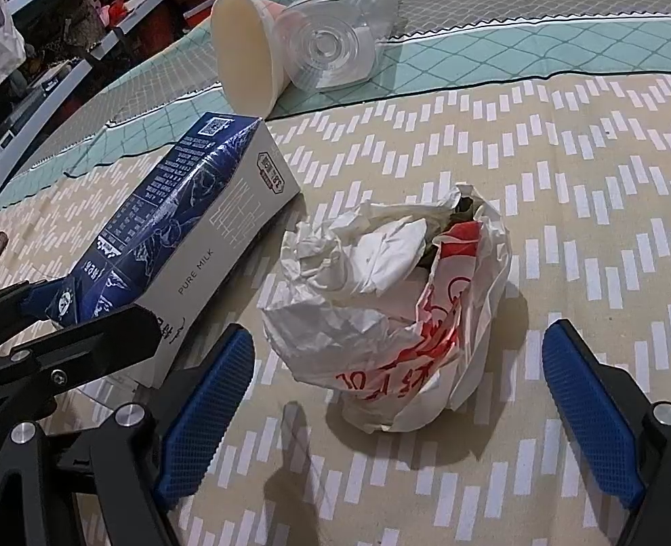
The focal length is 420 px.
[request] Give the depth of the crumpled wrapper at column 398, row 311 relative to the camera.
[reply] 9.9 centimeters
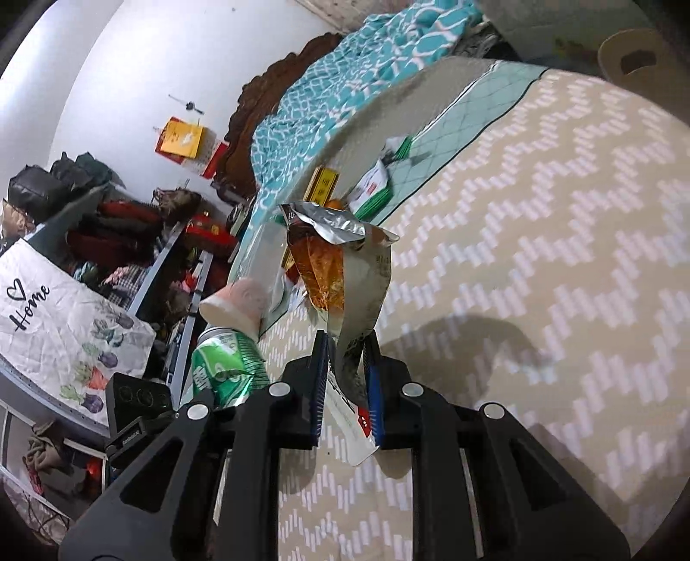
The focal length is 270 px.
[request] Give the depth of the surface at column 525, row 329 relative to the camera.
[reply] 9.3 centimeters
